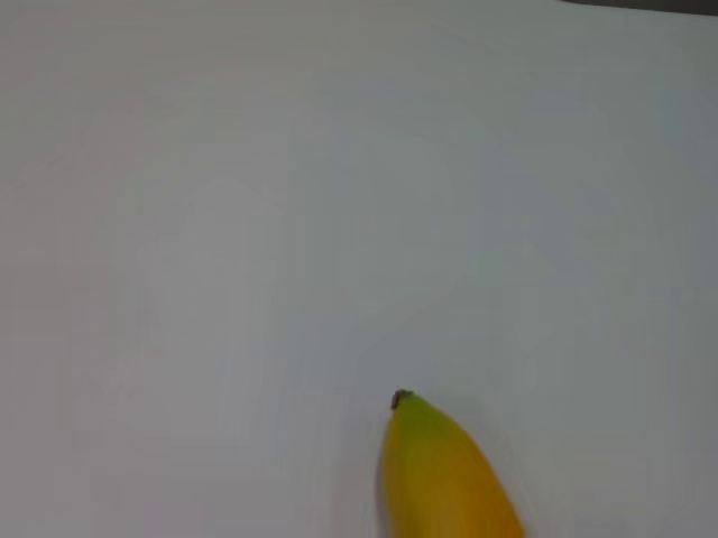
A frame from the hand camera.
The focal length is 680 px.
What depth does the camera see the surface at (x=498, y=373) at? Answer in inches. 11.0
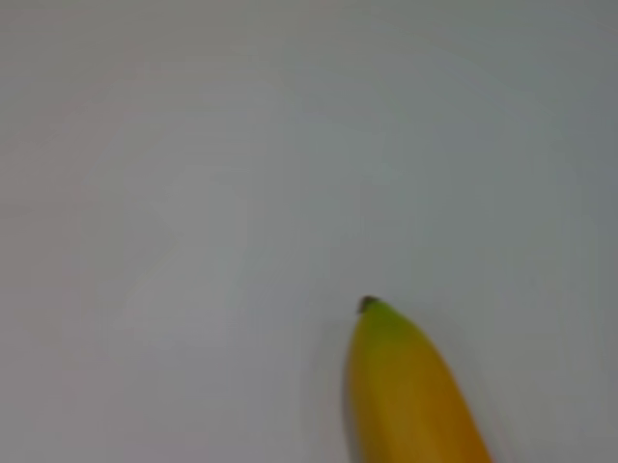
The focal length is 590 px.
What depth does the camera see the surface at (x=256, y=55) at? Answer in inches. 14.4
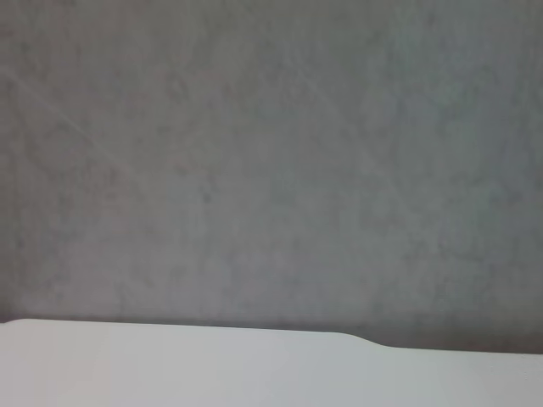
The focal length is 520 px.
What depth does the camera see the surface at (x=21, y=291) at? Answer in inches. 23.5
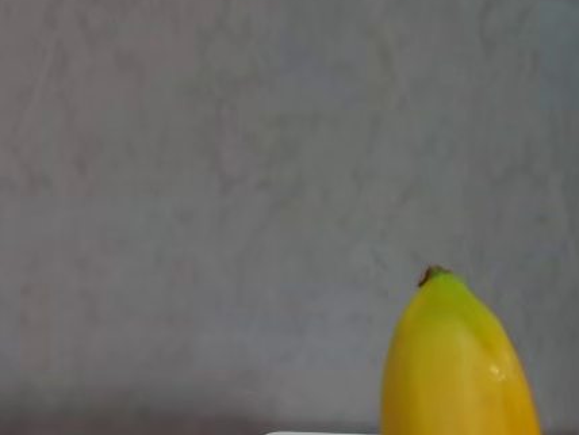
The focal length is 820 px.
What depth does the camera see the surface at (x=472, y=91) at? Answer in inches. 24.0
